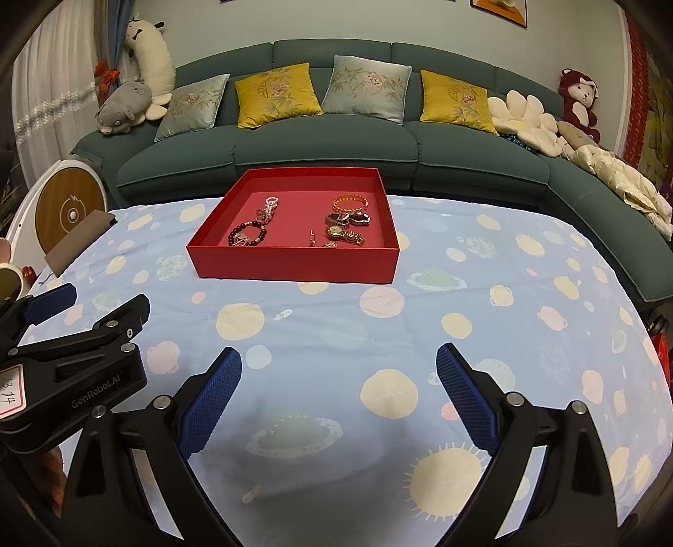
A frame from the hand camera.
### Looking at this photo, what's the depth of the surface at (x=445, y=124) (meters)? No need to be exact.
The surface at (x=445, y=124) sits about 1.02 meters away.

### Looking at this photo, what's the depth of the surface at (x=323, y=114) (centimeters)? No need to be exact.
111 centimeters or so.

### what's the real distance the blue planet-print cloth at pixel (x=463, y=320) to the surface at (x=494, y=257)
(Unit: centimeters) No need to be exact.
I'd say 14 centimeters.

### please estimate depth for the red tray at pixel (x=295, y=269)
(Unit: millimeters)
I'd say 279 millimeters.

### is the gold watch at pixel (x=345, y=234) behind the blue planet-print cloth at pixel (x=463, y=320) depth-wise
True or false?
True.

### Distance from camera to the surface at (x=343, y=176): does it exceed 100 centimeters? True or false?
False.

